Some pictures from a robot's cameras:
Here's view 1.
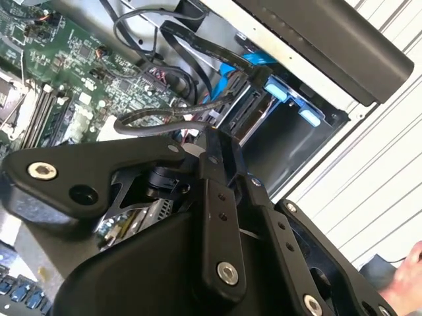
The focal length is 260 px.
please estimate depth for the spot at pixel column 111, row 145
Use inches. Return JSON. {"answer_in": 3.6}
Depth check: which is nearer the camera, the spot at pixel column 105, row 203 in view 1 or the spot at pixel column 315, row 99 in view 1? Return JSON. {"answer": "spot at pixel column 105, row 203 in view 1"}
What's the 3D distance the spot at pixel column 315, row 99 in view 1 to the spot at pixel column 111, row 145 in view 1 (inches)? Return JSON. {"answer_in": 5.7}
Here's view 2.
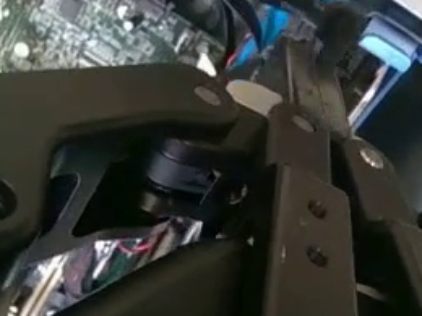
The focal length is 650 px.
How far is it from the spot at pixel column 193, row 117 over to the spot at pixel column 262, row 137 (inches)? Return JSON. {"answer_in": 0.7}
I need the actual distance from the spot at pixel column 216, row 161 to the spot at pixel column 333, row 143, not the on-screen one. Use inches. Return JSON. {"answer_in": 1.3}
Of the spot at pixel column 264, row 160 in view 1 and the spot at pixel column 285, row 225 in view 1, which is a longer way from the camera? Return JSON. {"answer": "spot at pixel column 264, row 160 in view 1"}
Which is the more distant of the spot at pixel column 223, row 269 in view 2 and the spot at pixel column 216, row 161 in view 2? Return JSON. {"answer": "spot at pixel column 216, row 161 in view 2"}
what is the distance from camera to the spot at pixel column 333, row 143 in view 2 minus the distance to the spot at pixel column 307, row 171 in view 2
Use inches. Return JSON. {"answer_in": 1.0}
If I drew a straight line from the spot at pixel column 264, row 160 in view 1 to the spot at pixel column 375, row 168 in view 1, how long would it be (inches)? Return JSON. {"answer_in": 8.3}
